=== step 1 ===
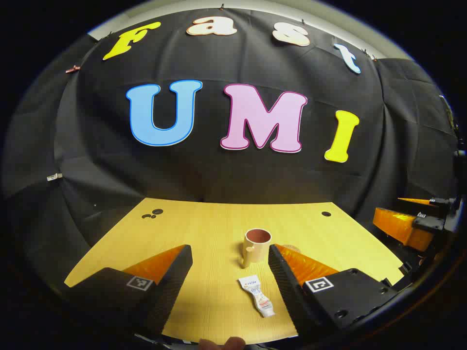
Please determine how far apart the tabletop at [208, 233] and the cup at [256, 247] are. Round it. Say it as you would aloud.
twenty-three centimetres
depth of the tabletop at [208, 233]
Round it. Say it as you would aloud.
fifty-four centimetres
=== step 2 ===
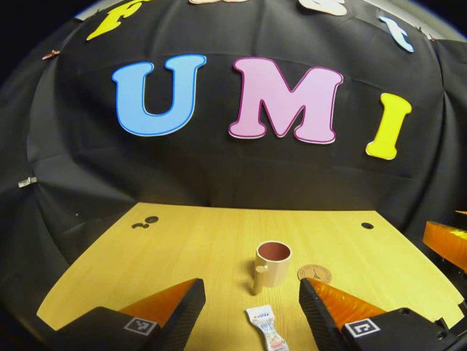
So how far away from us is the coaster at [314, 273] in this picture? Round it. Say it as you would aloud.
thirty-nine centimetres
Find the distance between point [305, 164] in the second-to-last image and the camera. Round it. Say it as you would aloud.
sixty-nine centimetres
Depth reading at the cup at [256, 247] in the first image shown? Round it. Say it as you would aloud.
thirty-seven centimetres
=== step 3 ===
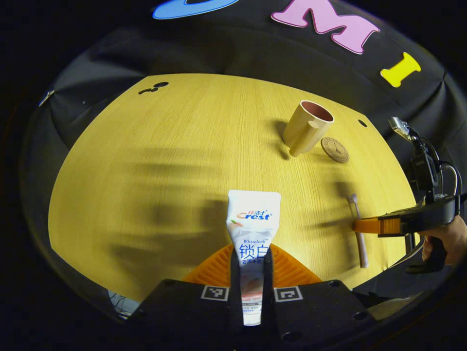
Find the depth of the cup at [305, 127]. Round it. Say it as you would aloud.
twenty-three centimetres
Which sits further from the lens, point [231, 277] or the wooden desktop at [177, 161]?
the wooden desktop at [177, 161]
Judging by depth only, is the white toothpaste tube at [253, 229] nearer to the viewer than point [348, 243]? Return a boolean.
true
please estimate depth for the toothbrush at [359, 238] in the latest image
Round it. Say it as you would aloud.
twenty centimetres
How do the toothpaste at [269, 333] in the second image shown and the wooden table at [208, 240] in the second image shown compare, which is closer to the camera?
the toothpaste
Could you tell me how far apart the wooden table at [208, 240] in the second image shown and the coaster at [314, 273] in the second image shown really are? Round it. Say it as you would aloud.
thirty-three centimetres
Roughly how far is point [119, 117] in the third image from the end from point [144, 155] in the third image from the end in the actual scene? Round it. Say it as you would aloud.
twenty-six centimetres
